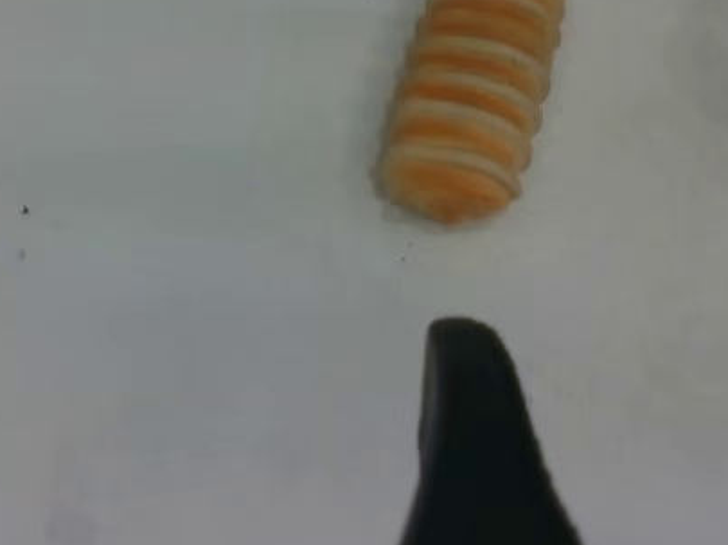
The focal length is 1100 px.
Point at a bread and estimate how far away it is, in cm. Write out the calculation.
Location: (471, 78)
Edge pixels: (404, 59), (545, 100)
Size in pixels = sqrt((545 - 404)**2 + (100 - 59)**2) = 147 px
Physical size ~ 6.6 cm
Distance from the camera = focal length * physical size / size in pixels = 1100 * 6.6 / 147 = 49.4 cm
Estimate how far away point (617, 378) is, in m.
0.465
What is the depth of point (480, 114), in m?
0.476
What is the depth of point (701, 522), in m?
0.440
